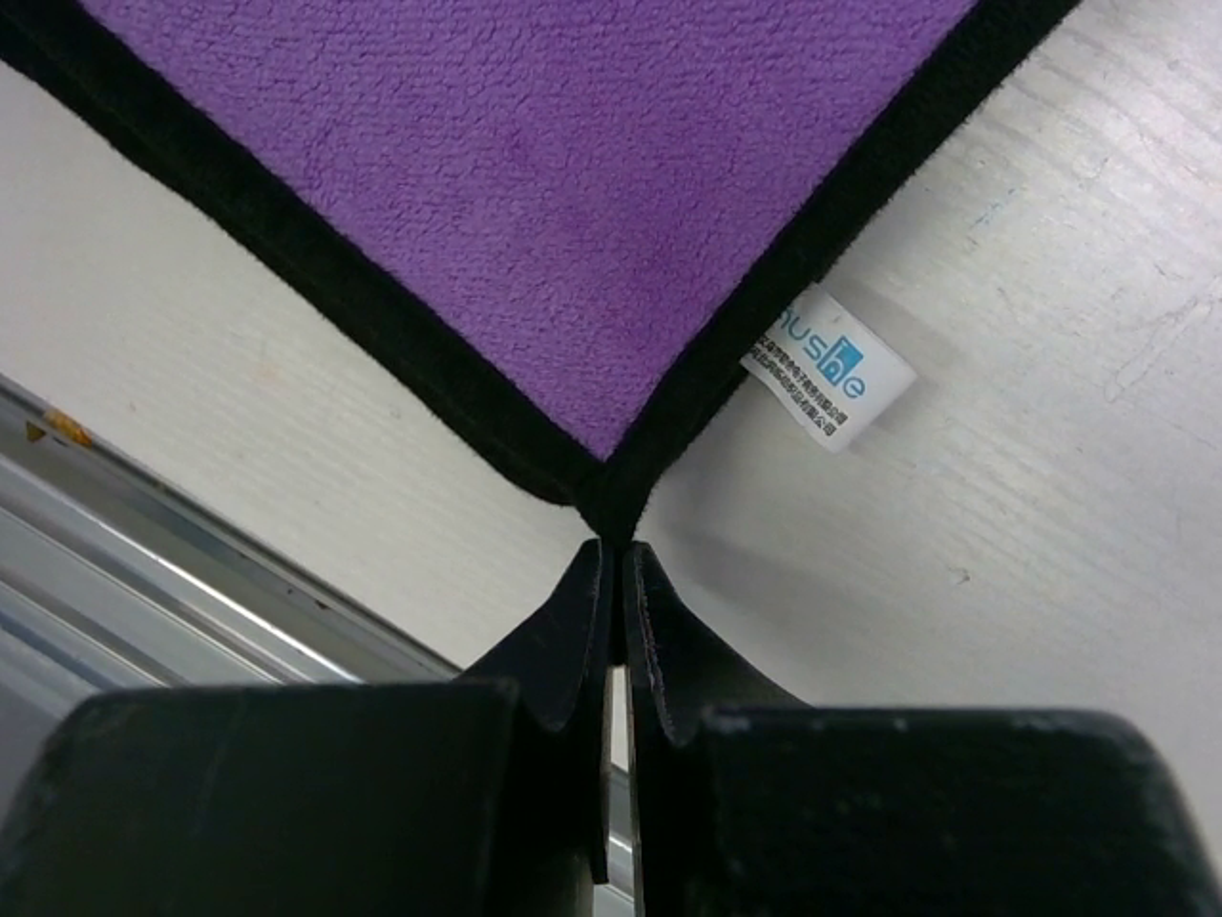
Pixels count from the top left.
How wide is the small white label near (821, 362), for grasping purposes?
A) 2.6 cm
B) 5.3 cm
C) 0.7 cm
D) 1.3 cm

A

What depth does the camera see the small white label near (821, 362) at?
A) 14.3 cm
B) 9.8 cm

A

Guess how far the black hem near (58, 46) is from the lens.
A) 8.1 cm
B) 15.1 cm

B

